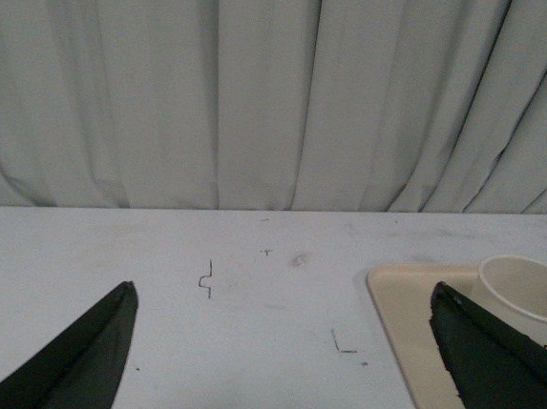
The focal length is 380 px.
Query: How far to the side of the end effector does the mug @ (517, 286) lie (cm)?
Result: Something like 29.2 cm right.
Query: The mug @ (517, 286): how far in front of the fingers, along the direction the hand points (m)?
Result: Around 0.232 m to go.
